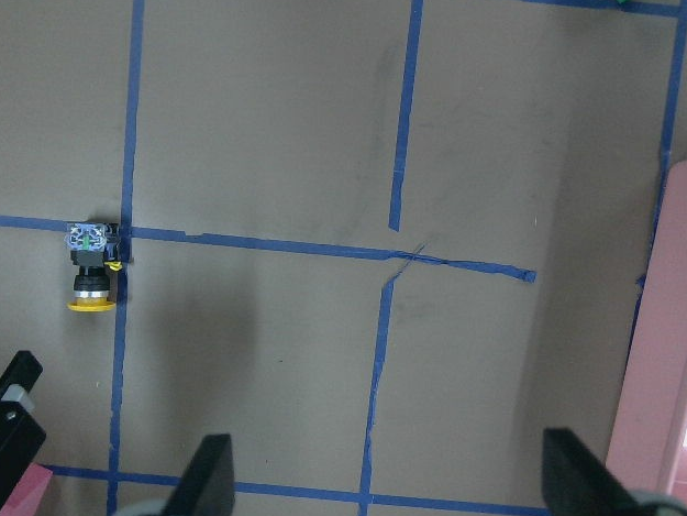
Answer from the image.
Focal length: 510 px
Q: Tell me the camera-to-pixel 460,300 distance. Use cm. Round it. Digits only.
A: 47
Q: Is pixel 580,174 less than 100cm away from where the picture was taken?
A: Yes
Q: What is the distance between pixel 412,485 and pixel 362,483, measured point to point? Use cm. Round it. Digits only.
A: 5
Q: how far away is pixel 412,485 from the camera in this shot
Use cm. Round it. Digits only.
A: 49
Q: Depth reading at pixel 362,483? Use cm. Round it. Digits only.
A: 49
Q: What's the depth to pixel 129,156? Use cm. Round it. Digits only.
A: 46
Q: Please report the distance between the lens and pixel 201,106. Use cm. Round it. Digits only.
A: 45
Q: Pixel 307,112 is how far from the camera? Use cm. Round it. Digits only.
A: 45
